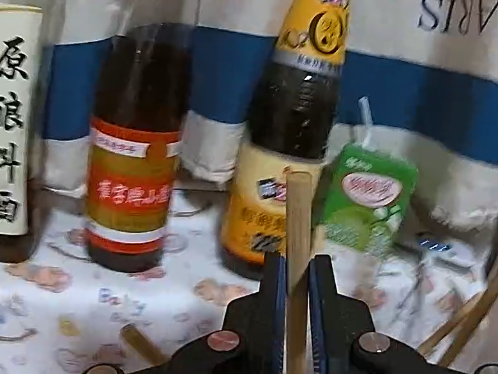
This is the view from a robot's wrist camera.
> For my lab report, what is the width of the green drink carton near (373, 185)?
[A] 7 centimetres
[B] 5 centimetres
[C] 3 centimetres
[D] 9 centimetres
A
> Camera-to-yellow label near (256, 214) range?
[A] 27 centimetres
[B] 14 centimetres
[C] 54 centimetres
A
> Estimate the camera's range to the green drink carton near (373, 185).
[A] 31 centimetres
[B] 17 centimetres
A
